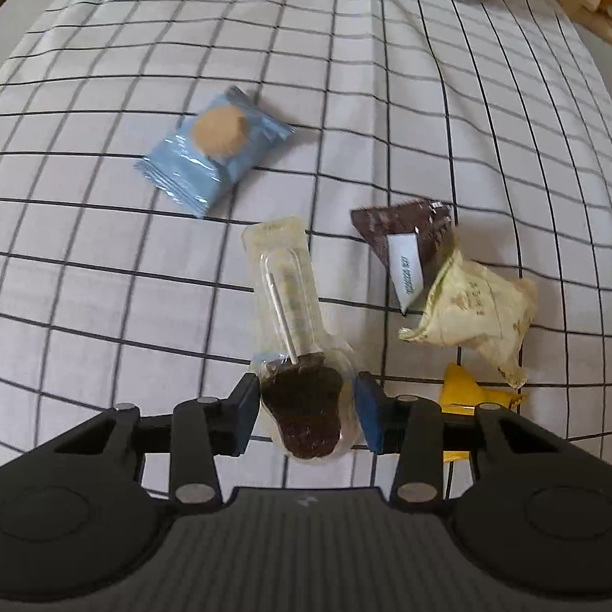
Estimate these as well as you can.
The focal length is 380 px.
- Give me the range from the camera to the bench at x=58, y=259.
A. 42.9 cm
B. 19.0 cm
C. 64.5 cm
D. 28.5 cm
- B
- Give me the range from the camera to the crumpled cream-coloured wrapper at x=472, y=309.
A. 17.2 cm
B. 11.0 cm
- A
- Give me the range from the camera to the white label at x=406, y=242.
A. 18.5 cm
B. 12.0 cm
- A
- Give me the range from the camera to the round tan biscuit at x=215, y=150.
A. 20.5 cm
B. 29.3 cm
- A
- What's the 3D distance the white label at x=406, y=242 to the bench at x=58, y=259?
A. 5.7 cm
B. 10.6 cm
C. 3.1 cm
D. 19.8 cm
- D
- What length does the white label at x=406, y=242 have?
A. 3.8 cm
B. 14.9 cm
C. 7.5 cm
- A
